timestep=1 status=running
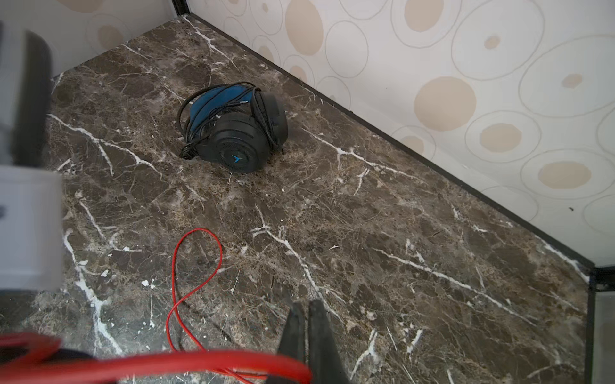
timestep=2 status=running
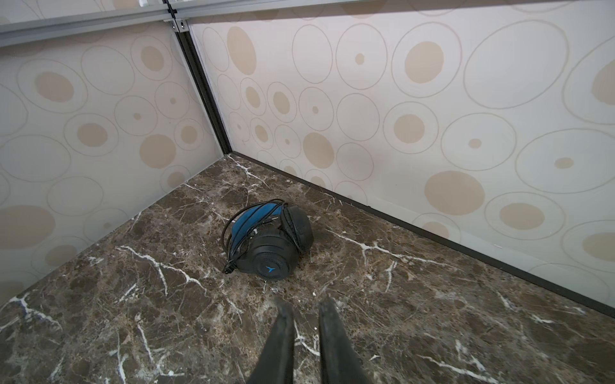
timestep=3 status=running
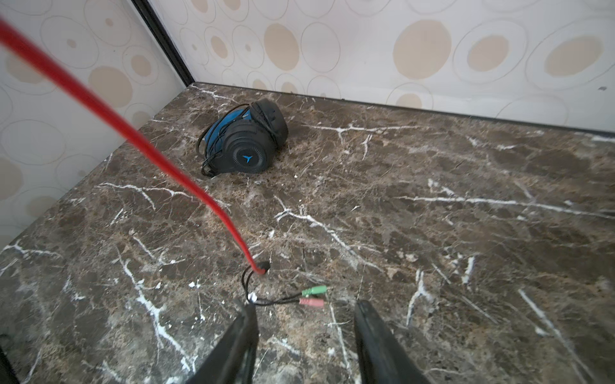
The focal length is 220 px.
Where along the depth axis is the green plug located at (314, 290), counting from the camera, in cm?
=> about 31.1 cm
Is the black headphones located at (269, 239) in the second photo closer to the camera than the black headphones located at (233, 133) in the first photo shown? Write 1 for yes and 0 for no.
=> 0
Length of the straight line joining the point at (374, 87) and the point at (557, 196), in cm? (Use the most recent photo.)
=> about 37.9 cm
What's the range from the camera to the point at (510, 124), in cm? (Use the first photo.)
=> about 36.6 cm
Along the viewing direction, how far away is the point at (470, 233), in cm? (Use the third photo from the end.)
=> about 40.7 cm
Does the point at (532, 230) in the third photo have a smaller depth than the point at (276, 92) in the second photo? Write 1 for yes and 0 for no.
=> 1
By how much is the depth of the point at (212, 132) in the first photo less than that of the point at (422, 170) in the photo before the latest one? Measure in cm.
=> 10.5 cm
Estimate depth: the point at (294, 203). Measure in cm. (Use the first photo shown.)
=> about 40.1 cm
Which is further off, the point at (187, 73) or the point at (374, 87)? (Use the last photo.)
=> the point at (187, 73)
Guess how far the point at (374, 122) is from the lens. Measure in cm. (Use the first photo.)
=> about 52.7 cm
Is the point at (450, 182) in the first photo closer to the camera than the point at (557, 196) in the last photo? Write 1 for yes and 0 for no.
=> 0
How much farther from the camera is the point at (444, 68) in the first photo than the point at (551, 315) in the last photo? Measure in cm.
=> 12.5 cm
